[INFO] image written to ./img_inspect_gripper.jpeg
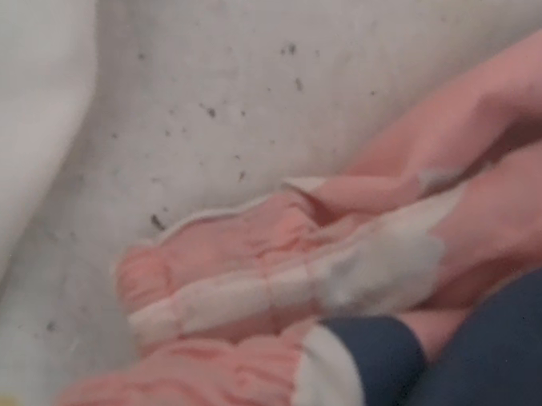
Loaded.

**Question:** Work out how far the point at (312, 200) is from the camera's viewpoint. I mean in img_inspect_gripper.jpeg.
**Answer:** 8.6cm.

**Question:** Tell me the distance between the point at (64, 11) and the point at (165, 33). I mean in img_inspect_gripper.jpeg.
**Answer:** 1.4cm.

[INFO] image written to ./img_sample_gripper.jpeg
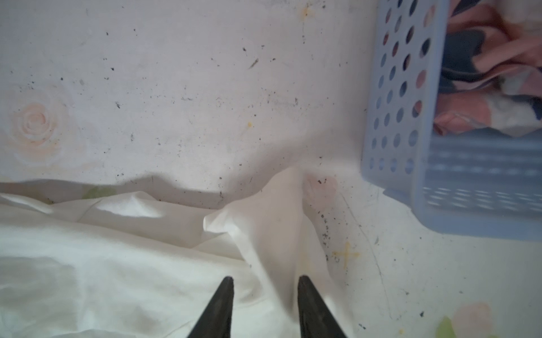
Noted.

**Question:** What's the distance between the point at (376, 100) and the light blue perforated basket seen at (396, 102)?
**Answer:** 3.2cm.

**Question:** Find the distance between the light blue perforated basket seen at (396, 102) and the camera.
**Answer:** 12.3cm.

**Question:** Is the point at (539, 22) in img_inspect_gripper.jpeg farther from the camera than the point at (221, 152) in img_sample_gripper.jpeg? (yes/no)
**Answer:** No.

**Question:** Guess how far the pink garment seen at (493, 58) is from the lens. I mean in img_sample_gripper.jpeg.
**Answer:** 11.0cm.

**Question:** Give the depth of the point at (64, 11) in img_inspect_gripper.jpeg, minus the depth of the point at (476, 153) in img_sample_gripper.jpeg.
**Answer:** -9.1cm.

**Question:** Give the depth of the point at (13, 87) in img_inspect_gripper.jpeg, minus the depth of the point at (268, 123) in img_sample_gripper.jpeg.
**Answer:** -9.7cm.

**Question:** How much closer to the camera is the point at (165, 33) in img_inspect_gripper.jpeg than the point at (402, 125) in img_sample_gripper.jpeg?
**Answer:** 3.3cm.

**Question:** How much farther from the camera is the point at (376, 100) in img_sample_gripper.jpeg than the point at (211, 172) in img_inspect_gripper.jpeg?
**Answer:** 6.4cm.

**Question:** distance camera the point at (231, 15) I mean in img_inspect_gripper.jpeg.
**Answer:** 8.2cm.

